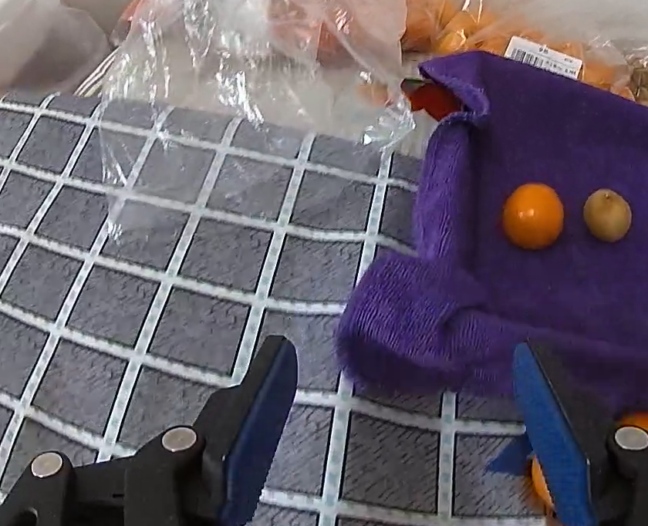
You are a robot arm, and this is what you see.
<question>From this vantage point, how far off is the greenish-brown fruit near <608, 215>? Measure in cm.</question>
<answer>approx. 21.0 cm</answer>
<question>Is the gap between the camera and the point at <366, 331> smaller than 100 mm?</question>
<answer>no</answer>
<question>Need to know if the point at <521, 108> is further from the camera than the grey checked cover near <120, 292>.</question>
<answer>yes</answer>
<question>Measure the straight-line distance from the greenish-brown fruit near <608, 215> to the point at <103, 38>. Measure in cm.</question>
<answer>approx. 48.0 cm</answer>
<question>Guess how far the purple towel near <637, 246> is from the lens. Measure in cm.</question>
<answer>approx. 22.3 cm</answer>
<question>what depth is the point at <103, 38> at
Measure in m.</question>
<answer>approx. 0.417 m</answer>
